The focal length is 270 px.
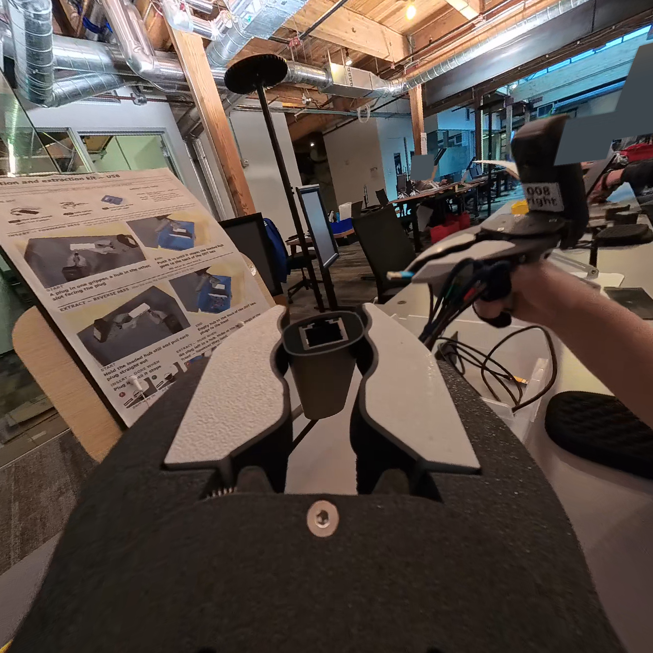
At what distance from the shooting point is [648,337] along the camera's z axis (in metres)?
0.247

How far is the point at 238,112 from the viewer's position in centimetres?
474.5

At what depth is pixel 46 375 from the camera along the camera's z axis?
0.328 m

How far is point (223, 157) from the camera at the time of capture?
2.732 meters

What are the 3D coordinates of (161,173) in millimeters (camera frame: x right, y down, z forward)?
(-319, -296, 530)

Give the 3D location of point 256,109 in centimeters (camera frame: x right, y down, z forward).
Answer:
(-123.6, -384.7, 484.6)

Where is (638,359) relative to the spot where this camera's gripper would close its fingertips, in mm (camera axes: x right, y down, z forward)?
(286, 39, 105)

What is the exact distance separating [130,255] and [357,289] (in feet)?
10.544

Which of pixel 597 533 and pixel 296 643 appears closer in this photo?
pixel 296 643

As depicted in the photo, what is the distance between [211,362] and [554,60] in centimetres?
754.4

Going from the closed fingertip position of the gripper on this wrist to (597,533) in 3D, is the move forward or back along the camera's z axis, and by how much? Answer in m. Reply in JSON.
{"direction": "forward", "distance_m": 0.142}

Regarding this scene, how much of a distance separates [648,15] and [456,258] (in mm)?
6850

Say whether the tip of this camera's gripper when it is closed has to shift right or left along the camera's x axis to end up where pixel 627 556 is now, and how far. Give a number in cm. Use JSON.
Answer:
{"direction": "right", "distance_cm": 29.3}

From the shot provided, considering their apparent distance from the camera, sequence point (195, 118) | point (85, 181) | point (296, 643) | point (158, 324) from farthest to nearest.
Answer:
point (195, 118) > point (85, 181) > point (158, 324) > point (296, 643)

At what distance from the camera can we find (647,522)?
0.285 meters

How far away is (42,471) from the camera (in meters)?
1.743

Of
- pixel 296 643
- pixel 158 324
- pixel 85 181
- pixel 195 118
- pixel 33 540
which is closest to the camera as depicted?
pixel 296 643

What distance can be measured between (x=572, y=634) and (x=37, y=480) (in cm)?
260.6

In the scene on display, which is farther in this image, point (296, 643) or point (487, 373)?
point (487, 373)

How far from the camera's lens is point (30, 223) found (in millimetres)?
372

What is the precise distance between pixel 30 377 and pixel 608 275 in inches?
216.90

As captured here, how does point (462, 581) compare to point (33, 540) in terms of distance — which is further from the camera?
point (33, 540)

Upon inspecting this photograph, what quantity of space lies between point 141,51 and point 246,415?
11.755ft

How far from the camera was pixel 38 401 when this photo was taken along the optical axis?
8.554 feet

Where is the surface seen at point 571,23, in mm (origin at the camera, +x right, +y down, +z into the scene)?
(3504, -4326, 3917)

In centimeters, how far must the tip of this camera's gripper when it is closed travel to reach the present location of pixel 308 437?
41.6

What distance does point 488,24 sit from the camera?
403.1cm
